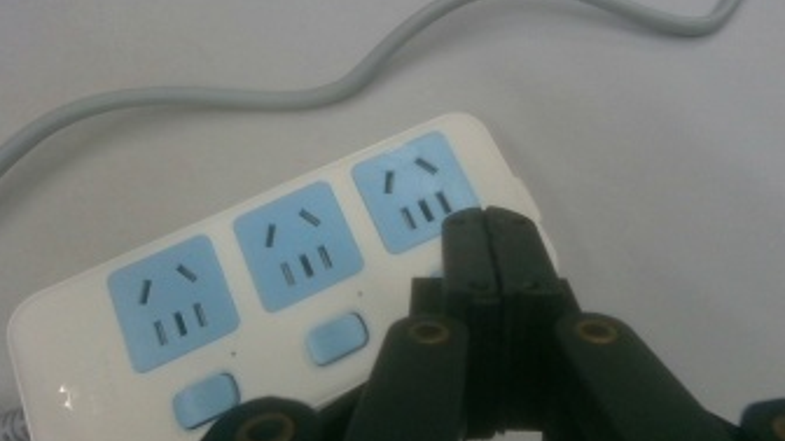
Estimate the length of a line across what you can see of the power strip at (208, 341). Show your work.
True span ≈ 16.8 cm
Edges: (29, 423), (529, 195)
Span in pixels = sqrt((529 - 29)^2 + (423 - 195)^2) = 550 px
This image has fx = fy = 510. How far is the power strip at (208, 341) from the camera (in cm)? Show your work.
Depth = focal length * true span / span in pixels = 510 * 16.8 / 550 = 15.6 cm
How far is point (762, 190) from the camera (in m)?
0.20
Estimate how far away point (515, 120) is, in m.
0.21
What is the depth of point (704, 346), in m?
0.19
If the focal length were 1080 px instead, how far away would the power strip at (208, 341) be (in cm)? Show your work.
Depth = focal length * true span / span in pixels = 1080 * 16.8 / 550 = 33.0 cm
